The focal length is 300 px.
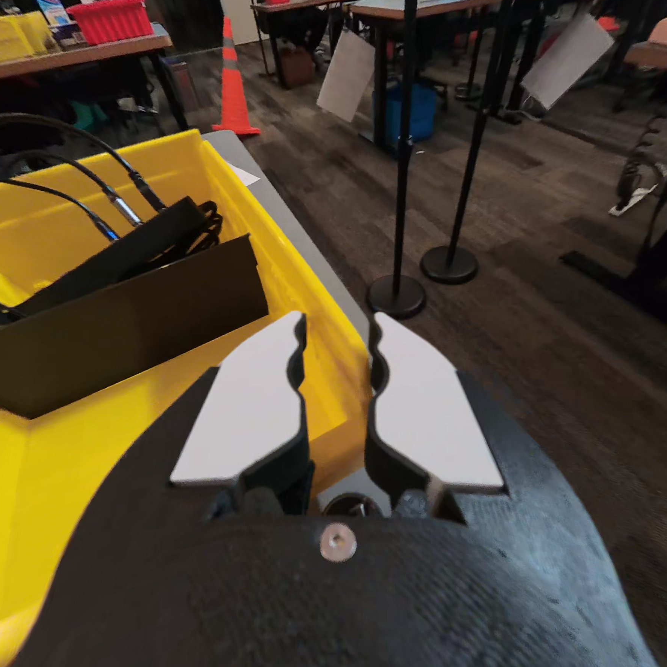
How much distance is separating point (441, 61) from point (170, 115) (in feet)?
10.345

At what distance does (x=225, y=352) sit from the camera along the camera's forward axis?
0.781ft

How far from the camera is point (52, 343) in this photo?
0.612ft

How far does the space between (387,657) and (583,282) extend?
1546 millimetres

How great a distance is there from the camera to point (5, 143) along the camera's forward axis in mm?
1645

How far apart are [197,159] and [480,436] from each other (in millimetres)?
320

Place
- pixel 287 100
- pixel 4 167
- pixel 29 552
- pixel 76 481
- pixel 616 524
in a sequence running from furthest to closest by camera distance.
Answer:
1. pixel 287 100
2. pixel 4 167
3. pixel 616 524
4. pixel 76 481
5. pixel 29 552

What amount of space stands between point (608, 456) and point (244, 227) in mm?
1075

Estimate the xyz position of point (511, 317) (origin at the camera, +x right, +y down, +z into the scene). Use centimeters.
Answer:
(67.0, -5.9, 112.7)

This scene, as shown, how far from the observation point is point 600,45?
181.9cm

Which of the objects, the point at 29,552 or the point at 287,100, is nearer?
the point at 29,552

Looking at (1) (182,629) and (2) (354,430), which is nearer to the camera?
(1) (182,629)

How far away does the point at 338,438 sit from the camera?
0.439 ft

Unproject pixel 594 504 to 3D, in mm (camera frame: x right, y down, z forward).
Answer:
(648, 426, 743)

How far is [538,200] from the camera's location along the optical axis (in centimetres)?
159.7

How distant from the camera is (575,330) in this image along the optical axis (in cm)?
106.1

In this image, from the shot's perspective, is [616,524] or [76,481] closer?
[76,481]

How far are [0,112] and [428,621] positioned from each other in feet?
7.254

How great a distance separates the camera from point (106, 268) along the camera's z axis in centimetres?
23.5

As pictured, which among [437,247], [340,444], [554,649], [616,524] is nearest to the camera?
[554,649]

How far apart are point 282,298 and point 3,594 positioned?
20.3cm

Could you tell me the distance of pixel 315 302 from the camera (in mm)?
140

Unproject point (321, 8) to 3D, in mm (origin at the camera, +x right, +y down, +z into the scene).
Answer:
(-134, -3623, 3380)
